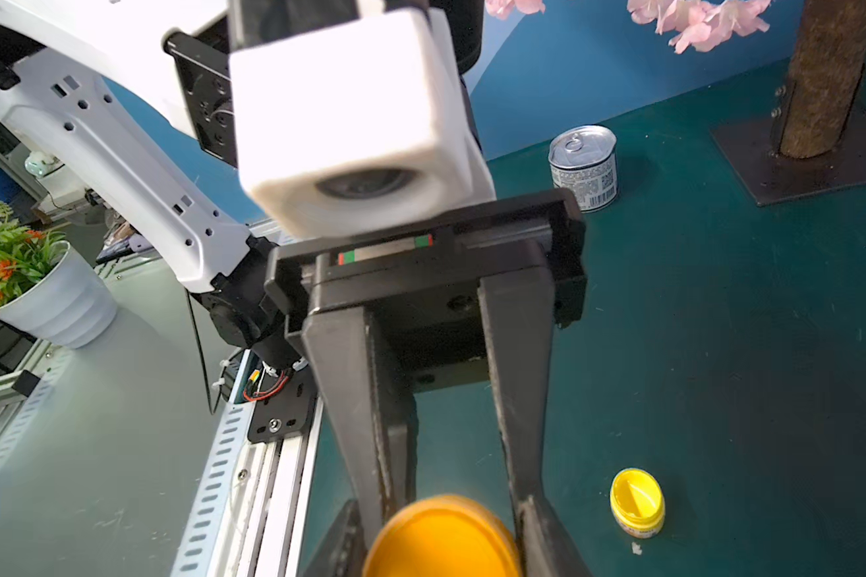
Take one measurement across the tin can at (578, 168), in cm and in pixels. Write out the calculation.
Physical size ≈ 7.0 cm
Edge pixels: (551, 169), (616, 168)
Size in pixels = √((616 − 551)² + (169 − 168)²) = 65 px
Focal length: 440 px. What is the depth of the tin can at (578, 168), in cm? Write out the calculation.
Depth = focal length × physical size / size in pixels = 440 × 7.0 / 65 = 47.4 cm
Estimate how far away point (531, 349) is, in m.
0.12
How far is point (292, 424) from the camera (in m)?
0.47
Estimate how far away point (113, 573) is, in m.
0.43
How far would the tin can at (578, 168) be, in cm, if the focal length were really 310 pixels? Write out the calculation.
Depth = focal length × physical size / size in pixels = 310 × 7.0 / 65 = 33.4 cm
